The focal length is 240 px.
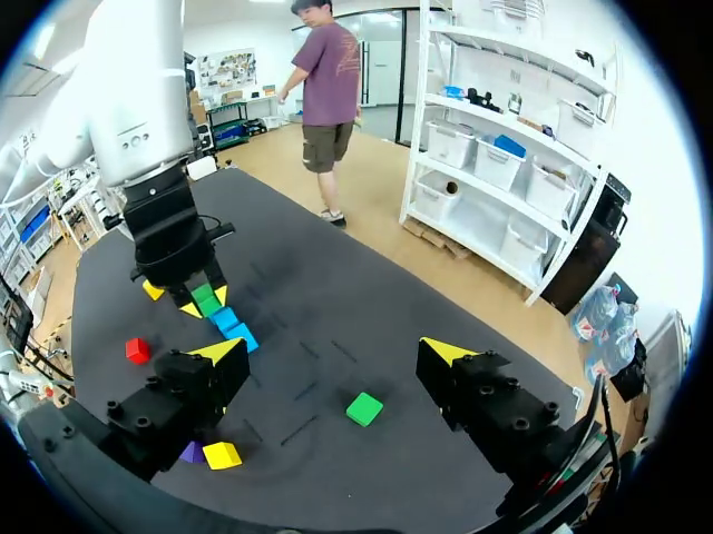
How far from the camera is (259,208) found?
54.6 cm

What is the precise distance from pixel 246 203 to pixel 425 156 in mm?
1140

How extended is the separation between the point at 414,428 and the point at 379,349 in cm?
12.1

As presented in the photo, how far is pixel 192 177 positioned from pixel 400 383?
7.888 feet

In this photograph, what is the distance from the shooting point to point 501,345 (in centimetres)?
28.9

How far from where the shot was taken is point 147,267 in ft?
0.466

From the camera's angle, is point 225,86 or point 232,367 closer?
point 232,367

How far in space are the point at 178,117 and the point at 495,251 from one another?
155.2 cm

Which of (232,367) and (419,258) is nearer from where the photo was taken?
(232,367)

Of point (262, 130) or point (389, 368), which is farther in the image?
point (262, 130)

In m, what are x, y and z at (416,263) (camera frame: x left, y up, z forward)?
(-0.461, -0.024, 1.412)

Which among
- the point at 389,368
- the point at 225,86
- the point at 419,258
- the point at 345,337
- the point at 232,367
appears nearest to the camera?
the point at 232,367

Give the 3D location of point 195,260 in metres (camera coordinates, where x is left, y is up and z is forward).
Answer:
(0.120, -0.001, 0.167)

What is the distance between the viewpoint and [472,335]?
0.309 meters

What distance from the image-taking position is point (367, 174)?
226.4 cm

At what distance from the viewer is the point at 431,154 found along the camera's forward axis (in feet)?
4.098

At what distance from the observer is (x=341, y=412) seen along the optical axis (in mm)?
240

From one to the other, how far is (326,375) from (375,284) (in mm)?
170

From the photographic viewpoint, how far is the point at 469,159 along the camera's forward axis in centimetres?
116.1

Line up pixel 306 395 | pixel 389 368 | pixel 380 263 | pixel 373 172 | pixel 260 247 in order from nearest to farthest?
pixel 306 395, pixel 389 368, pixel 380 263, pixel 260 247, pixel 373 172

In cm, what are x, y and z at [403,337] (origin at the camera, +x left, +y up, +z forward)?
(-8.8, -11.2, 31.4)

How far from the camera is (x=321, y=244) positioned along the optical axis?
45.4 cm

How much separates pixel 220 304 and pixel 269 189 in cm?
42.5
